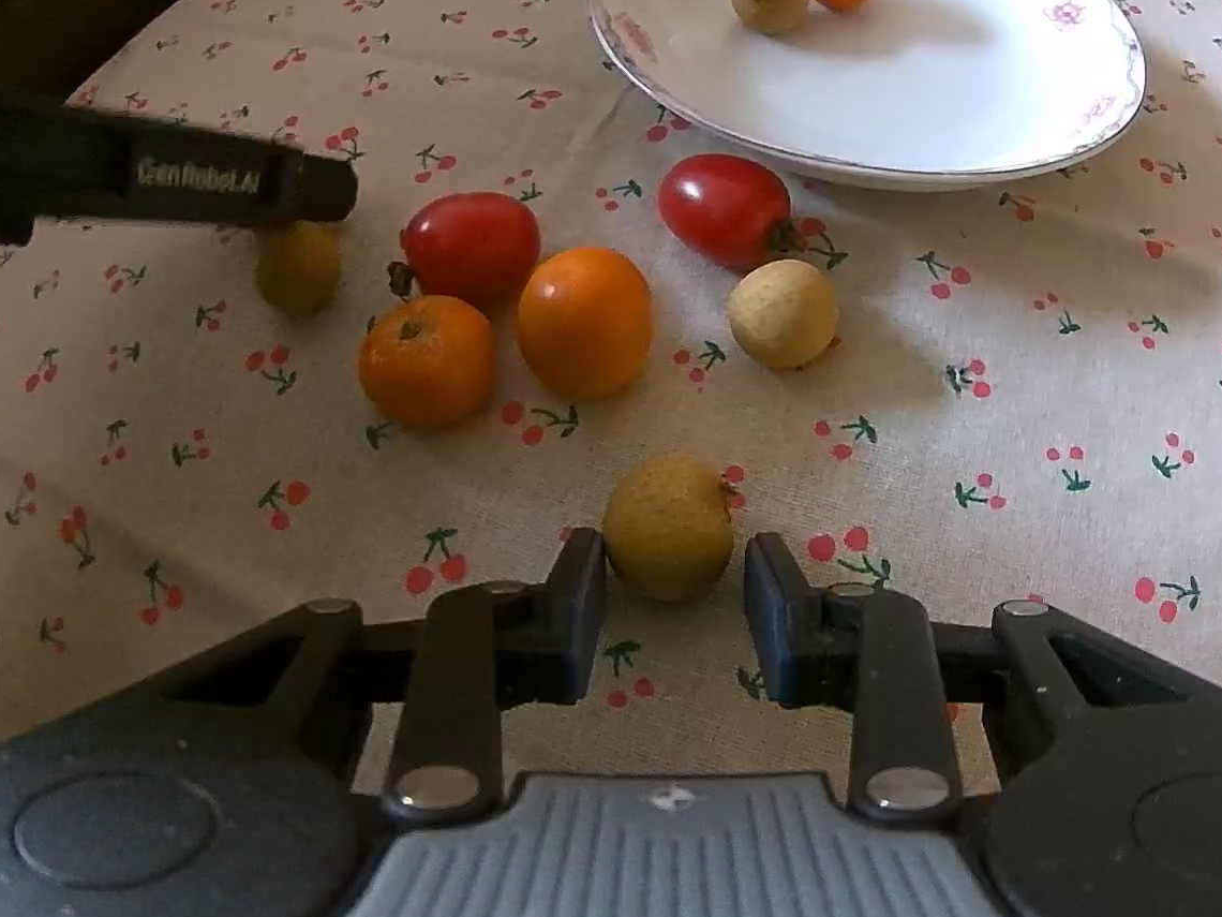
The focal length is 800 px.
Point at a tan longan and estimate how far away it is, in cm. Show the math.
Position in the image: (670, 528)
Opposite edges: (662, 455), (673, 604)
Apparent span = √((673 - 662)² + (604 - 455)²) = 149 px
Physical span ≈ 3.1 cm
Distance from the camera = focal length · physical span / apparent span = 800 · 3.1 / 149 = 16.6 cm
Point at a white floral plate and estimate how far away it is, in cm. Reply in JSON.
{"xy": [975, 136], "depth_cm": 23.3}
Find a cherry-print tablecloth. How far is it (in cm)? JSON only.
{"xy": [1147, 372], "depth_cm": 19.2}
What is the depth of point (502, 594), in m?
0.101
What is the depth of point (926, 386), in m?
0.194
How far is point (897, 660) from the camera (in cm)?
7.9
